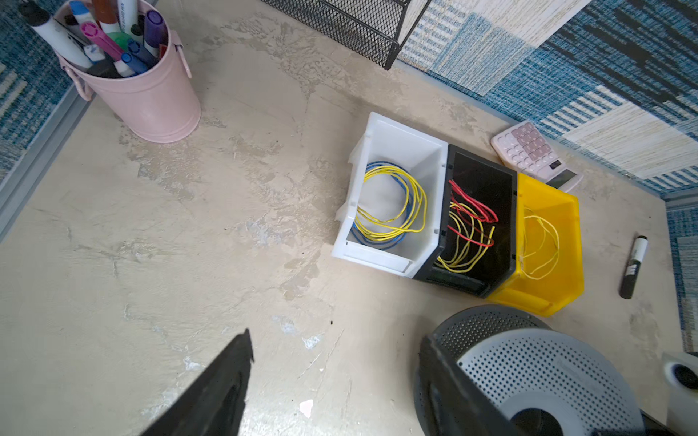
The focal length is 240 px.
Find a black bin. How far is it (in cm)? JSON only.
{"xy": [485, 180], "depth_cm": 38.0}
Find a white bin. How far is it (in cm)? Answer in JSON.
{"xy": [391, 141], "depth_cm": 35.1}
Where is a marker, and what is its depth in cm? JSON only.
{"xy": [61, 40], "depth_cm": 20.1}
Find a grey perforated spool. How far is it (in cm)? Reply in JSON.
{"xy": [532, 368], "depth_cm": 23.4}
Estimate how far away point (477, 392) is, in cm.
6.3
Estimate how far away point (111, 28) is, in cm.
23.7
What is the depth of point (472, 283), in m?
0.346
